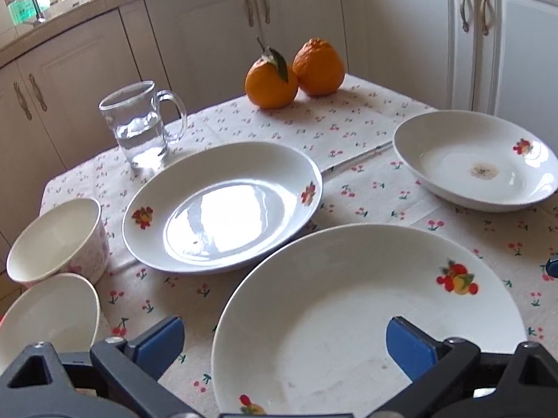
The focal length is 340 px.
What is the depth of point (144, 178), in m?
0.411
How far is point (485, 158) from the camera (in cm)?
32.9
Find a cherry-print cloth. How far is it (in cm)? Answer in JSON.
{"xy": [344, 130], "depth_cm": 42.1}
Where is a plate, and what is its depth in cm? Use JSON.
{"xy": [226, 205], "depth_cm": 33.8}
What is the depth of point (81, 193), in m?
0.415
